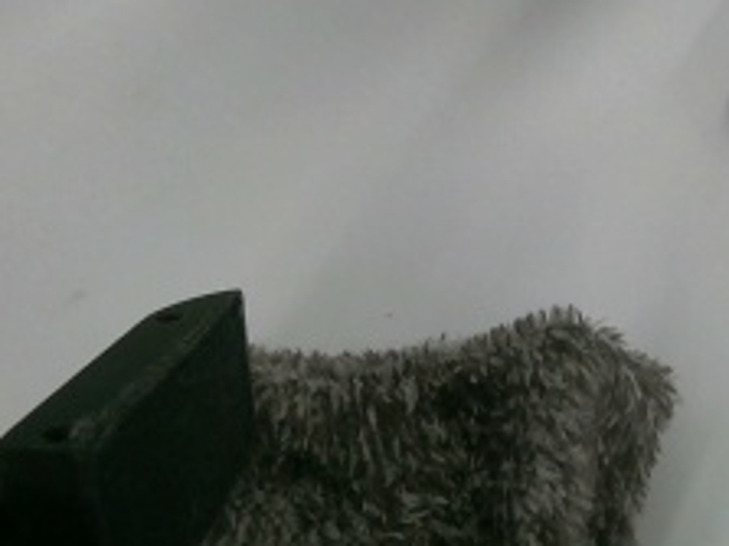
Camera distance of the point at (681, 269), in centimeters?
18.5cm
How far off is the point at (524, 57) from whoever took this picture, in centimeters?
22.7cm
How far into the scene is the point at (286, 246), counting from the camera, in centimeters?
20.1cm
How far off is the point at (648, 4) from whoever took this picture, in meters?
0.233m
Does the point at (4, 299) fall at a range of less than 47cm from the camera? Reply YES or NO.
YES
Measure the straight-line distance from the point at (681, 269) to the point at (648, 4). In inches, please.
4.1in
